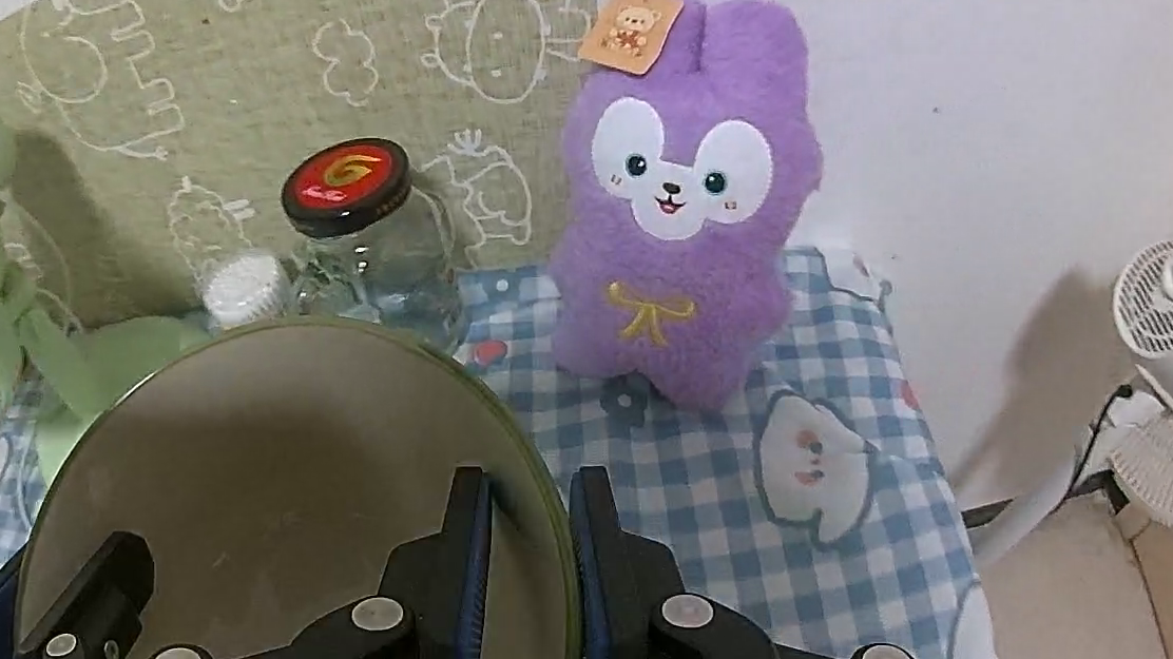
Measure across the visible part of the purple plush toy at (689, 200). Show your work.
Actual size ≈ 12.2 cm
Opposite edges: (568, 187), (802, 213)
Size in pixels = √((802 − 568)² + (213 − 187)²) = 235 px
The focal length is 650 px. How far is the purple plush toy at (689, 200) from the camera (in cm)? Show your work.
Depth = focal length × actual size ÷ size in pixels = 650 × 12.2 ÷ 235 = 33.7 cm
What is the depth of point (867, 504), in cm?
30.0
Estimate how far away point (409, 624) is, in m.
0.075
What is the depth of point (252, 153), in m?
0.383
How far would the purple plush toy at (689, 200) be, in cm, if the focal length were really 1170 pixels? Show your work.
Depth = focal length × actual size ÷ size in pixels = 1170 × 12.2 ÷ 235 = 60.7 cm
